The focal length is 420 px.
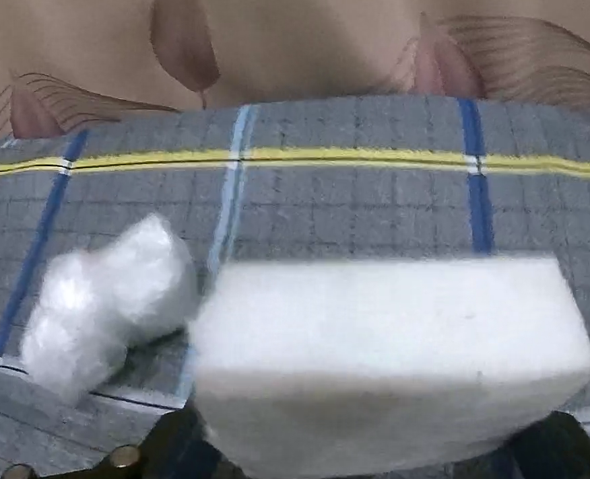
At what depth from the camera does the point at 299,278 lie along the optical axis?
63mm

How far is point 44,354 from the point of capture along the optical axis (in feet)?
0.39

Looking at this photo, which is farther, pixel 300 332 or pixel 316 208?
pixel 316 208

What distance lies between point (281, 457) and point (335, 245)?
0.09 meters

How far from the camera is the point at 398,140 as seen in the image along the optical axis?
172 millimetres

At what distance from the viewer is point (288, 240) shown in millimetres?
160

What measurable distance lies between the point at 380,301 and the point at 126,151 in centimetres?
18.2

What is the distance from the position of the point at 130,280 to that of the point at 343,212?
0.276ft

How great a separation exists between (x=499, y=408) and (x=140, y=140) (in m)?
0.20

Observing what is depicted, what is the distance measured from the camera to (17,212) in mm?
194

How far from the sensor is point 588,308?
0.12 meters

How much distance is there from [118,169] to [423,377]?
0.19 meters

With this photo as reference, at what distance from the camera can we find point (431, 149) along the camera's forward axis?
0.17m

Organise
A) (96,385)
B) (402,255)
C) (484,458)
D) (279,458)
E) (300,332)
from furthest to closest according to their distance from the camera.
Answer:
(402,255), (96,385), (484,458), (279,458), (300,332)

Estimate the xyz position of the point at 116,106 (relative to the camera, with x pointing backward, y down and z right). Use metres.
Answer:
(-0.228, -0.080, -0.110)

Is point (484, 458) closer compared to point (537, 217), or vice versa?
point (484, 458)

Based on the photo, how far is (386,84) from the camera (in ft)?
0.65

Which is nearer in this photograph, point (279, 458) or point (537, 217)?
point (279, 458)

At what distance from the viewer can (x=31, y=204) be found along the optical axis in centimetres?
19.5

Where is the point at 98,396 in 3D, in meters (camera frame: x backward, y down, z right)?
(-0.129, 0.053, -0.072)

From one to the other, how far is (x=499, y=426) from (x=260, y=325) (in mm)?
50

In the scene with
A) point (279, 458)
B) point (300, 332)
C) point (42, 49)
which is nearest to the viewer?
point (300, 332)

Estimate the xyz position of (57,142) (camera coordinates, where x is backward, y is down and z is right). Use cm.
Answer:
(-22.0, -6.0, -14.7)
